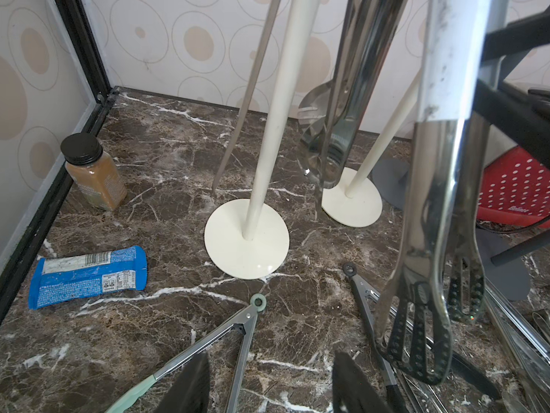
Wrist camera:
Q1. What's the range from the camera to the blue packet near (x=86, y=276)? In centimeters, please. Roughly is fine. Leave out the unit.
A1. 33

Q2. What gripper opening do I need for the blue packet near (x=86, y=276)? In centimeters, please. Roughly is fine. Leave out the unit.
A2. 5

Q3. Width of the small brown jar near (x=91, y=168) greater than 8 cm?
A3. nope

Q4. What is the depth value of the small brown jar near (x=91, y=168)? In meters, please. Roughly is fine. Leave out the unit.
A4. 0.33

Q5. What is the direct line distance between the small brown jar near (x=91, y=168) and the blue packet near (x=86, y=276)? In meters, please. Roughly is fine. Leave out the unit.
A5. 0.13

